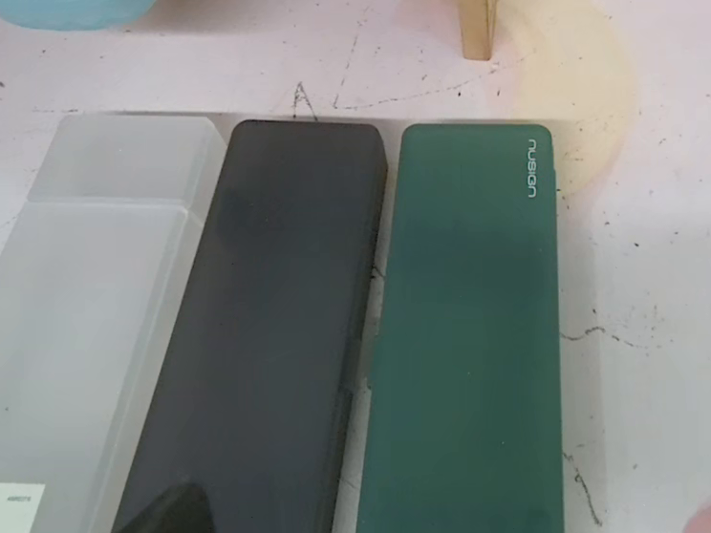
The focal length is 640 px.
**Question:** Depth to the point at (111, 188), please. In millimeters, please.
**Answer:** about 317 mm

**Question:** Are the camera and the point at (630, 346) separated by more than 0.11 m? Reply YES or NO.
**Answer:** YES

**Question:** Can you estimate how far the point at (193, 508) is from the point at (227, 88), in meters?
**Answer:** about 0.274 m

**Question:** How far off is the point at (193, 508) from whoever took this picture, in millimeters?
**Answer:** about 109 mm

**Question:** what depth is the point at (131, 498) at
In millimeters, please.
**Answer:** about 263 mm

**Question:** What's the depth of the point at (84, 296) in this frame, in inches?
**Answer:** about 11.8 in

